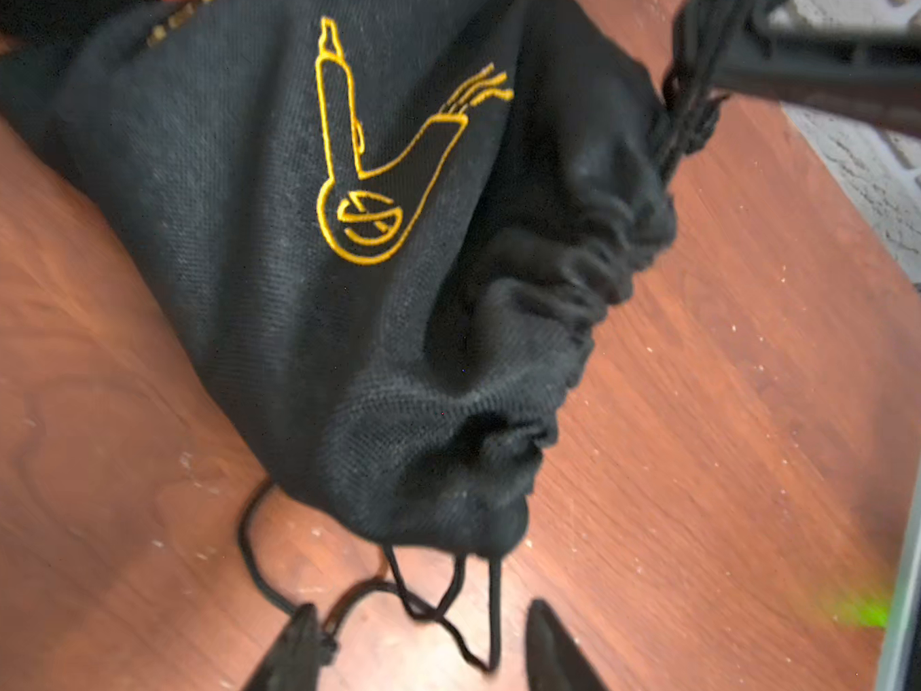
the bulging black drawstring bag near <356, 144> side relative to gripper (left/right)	left
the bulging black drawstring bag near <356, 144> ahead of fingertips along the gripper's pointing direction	10cm
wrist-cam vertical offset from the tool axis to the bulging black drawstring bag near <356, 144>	up: 8cm
